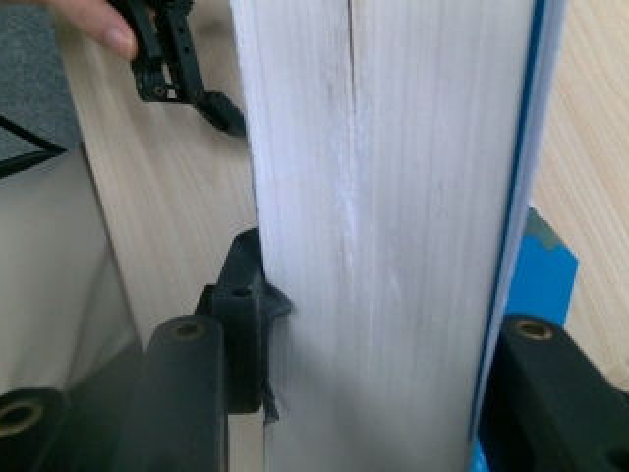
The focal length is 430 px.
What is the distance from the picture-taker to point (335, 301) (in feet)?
0.262

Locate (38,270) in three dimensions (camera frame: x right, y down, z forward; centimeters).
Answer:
(-21.5, 2.7, 32.3)

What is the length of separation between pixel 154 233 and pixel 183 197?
0.029 m

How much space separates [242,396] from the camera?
3.06 inches

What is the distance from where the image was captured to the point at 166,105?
0.933 feet

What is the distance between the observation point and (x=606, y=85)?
0.313 meters

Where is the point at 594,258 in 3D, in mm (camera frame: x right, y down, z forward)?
(184, 15, 286)

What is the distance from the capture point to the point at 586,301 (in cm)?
28.0

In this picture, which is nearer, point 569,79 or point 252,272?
point 252,272

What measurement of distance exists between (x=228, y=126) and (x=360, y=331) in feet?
0.675

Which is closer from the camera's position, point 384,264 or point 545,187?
point 384,264

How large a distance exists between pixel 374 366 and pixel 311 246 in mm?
25

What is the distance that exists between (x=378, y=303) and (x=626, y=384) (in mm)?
279

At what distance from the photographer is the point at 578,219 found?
0.290m

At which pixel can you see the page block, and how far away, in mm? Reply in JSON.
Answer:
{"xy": [384, 197], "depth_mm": 70}

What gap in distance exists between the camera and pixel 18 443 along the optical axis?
0.049 meters

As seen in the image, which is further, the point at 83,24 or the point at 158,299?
the point at 158,299

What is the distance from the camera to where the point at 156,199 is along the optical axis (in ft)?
0.892
